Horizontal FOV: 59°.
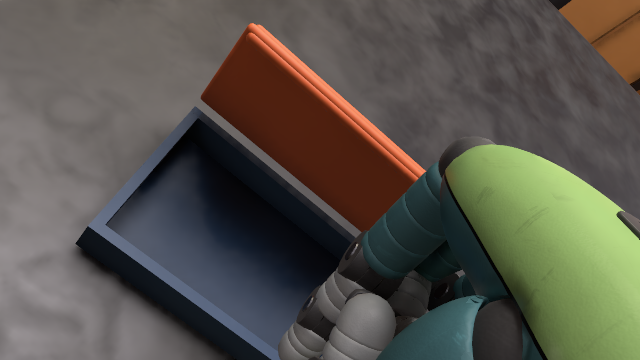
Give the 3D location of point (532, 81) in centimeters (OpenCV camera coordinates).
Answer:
(22.4, -10.4, 59.4)

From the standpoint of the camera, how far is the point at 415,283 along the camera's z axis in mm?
174

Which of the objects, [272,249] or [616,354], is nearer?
[616,354]

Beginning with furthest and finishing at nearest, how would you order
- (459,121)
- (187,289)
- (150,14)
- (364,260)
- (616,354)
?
(459,121)
(150,14)
(187,289)
(364,260)
(616,354)

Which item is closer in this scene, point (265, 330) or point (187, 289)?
point (187, 289)

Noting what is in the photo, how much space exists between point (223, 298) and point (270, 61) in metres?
0.125

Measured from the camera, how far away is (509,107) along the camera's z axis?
541 millimetres

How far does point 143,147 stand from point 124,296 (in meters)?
0.080

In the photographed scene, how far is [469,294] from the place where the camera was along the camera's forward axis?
172 millimetres

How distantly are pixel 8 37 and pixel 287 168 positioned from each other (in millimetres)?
153

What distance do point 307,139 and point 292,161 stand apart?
33mm

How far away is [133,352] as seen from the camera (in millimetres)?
249

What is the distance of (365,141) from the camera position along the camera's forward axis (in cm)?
22.9

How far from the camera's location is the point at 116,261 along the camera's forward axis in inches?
9.91

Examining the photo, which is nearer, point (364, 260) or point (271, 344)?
point (364, 260)

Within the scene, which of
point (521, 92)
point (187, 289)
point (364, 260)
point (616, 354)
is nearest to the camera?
point (616, 354)

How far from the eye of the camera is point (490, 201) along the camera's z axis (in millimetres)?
113

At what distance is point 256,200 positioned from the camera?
319 mm

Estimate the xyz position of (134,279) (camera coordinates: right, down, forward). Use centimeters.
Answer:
(-8.5, 4.5, 25.7)

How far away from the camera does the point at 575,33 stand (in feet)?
2.386

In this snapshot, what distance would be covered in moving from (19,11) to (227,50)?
11.9cm

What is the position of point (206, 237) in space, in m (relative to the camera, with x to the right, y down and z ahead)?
(-0.059, 0.030, 0.291)
